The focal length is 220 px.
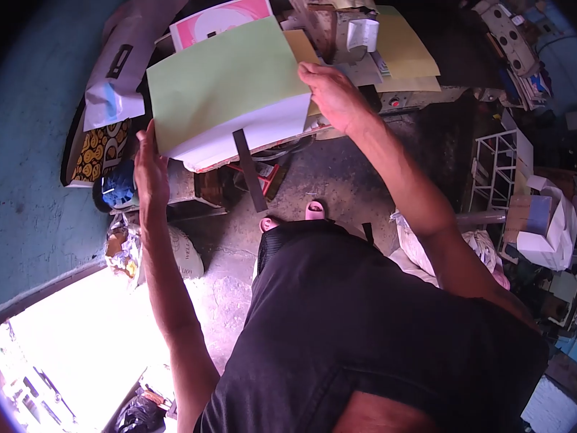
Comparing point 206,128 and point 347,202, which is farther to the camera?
point 347,202

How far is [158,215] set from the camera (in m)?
0.311

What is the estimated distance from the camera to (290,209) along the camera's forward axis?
58.85 inches

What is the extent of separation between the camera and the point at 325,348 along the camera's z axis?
0.172 metres

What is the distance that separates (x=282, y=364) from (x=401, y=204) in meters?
0.286

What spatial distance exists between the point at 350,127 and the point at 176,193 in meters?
0.723

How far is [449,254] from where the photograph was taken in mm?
257

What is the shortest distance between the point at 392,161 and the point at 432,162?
5.675ft

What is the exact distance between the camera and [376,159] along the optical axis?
29.5 cm

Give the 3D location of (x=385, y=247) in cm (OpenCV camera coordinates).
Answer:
(73.6, 23.0, 155.3)

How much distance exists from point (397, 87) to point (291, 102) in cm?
46.2

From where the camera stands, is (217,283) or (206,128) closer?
(206,128)

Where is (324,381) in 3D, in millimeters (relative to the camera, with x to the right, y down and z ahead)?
(28, 134, 142)

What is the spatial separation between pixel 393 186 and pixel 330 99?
158mm

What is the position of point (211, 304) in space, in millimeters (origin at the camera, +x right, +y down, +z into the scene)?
(-617, 685, 1575)

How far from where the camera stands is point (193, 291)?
1586mm

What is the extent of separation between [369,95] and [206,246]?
1.414m

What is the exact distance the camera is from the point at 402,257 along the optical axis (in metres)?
1.382

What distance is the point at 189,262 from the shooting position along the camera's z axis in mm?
1335

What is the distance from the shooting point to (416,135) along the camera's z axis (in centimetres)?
155.8
